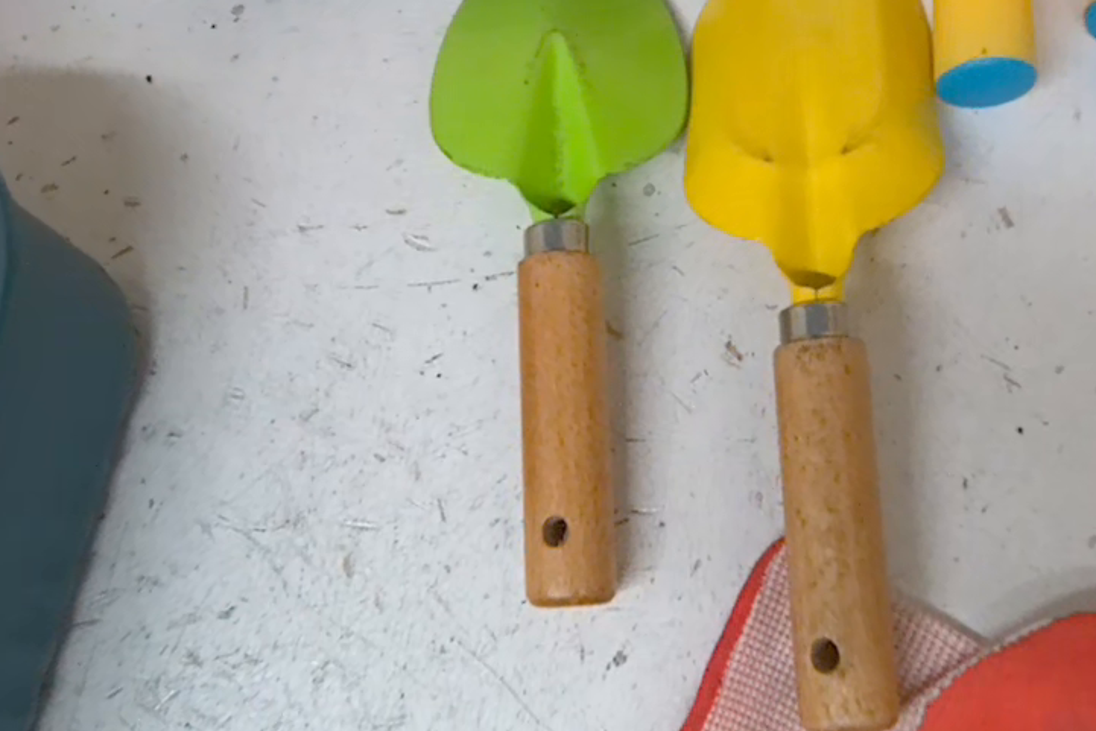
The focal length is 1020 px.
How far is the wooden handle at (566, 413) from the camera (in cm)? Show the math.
Physical span ≈ 8.7 cm
Opposite edges: (561, 221), (571, 605)
Span in the image = √((571 - 561)² + (605 - 221)²) = 384 px
Distance = focal length × physical span / span in the image = 1020 × 8.7 / 384 = 23.1 cm
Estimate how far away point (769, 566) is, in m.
0.240
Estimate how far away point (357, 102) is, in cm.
31.3
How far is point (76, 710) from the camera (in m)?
0.271
